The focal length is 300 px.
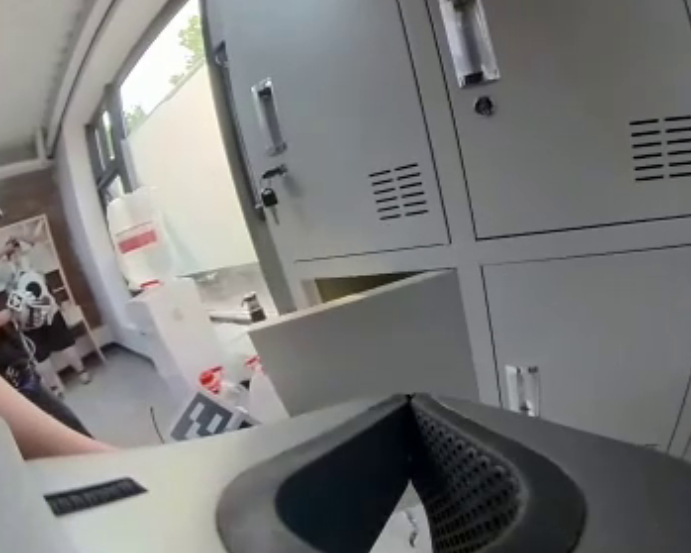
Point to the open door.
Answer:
(363, 341)

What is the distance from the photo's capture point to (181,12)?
1455mm

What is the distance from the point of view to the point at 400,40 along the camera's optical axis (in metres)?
0.266

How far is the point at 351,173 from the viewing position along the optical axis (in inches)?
14.48

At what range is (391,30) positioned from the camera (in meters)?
0.266

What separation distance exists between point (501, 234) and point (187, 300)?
1.537m

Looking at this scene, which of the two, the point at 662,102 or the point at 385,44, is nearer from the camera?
the point at 662,102

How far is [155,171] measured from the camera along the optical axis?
216.4 cm

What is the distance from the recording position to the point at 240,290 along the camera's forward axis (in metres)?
2.029

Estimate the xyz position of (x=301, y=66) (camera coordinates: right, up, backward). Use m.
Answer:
(-0.069, 0.270, -0.345)

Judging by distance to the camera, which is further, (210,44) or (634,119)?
(210,44)

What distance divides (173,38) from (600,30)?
2390 mm

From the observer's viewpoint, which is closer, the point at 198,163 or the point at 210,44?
the point at 210,44

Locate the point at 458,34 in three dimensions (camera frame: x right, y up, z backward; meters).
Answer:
(0.103, 0.246, -0.231)

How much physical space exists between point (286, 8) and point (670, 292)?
0.593 meters

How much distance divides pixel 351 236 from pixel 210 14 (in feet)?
5.654

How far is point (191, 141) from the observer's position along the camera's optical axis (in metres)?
1.765

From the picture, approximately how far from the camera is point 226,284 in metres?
2.117
